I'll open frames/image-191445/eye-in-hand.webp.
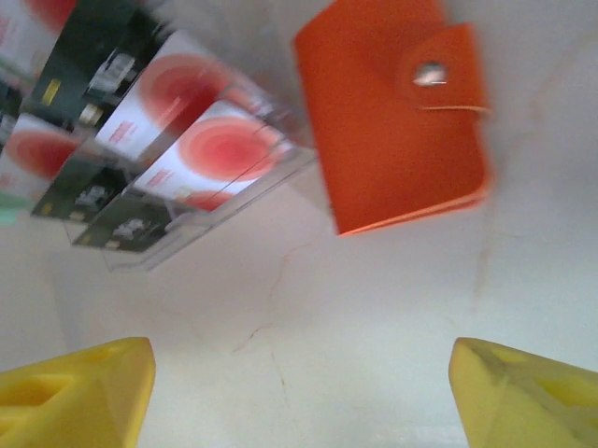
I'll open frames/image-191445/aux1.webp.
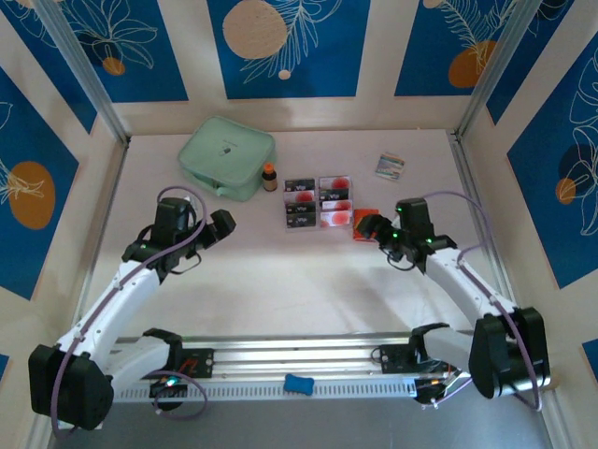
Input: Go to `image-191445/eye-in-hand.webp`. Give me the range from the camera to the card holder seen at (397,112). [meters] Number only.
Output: 0.150
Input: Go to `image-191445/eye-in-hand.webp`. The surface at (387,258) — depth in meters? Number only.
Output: 0.174
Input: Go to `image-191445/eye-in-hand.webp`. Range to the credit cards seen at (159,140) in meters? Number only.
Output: 0.197
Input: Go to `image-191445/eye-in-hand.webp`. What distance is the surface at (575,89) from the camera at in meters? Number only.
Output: 0.127
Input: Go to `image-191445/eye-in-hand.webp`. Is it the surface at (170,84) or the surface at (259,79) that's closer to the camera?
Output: surface at (170,84)
